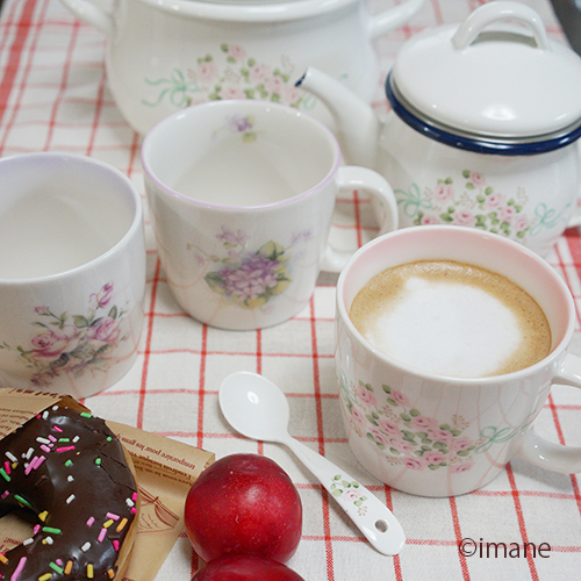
<question>Can you estimate how long the teacup rim at pixel (449, 378) is?</question>
<answer>Looks like 3.3 inches.</answer>
<question>What is the longest measurement of the coffee with milk foam at pixel (452, 318)?</question>
<answer>Probably 3.0 inches.</answer>
<question>Camera distance of the white ceramic spoon at pixel (272, 425)?</question>
<answer>Estimated at 16.3 inches.</answer>
<question>Judging from the image, how far is the white ceramic spoon at pixel (272, 425) from the coffee with milk foam at pixel (452, 318)?</question>
<answer>I get 3.4 inches.</answer>
